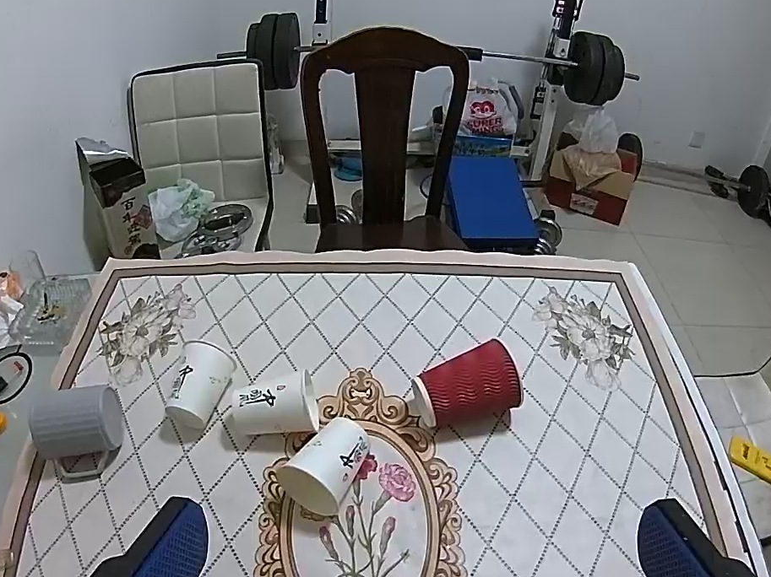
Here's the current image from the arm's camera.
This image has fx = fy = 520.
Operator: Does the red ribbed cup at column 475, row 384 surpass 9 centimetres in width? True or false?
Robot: false
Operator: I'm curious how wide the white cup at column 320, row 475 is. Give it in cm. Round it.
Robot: 6
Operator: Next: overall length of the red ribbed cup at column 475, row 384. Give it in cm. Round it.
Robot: 12
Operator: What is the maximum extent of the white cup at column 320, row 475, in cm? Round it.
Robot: 10
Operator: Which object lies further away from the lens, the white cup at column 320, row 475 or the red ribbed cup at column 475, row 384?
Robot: red ribbed cup
